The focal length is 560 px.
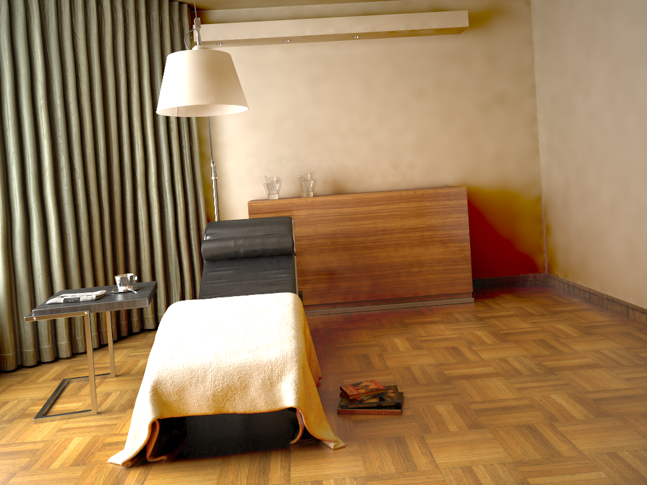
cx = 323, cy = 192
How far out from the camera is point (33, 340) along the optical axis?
3.42 metres

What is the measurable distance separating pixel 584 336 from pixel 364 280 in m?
1.57

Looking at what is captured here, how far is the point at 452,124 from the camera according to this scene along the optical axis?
4704 millimetres

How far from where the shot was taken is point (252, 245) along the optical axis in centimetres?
343

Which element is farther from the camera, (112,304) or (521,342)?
(521,342)

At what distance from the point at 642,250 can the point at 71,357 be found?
3648mm

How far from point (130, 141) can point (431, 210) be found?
2293mm

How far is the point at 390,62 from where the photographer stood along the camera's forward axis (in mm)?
4666

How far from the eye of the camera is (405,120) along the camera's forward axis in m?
4.68

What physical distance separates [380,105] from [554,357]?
2.46 m

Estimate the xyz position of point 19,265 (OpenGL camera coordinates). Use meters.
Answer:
(-1.85, -0.45, -3.39)

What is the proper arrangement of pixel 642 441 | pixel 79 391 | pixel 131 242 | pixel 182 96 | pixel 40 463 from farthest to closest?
pixel 131 242 > pixel 79 391 > pixel 182 96 > pixel 40 463 > pixel 642 441

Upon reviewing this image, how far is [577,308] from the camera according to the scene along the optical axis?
155 inches

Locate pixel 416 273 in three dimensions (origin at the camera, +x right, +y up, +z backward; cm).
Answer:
(71, -62, -427)

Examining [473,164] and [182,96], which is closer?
[182,96]

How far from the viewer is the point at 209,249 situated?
135 inches

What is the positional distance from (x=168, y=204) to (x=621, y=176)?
3.14 metres

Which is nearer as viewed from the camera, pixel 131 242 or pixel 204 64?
pixel 204 64

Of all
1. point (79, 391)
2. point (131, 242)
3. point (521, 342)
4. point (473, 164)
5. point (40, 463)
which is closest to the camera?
point (40, 463)

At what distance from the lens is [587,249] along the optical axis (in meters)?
4.09

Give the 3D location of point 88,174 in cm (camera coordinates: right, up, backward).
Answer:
(-157, 12, -373)

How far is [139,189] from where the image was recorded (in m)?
4.05

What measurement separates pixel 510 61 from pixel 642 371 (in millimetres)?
2828
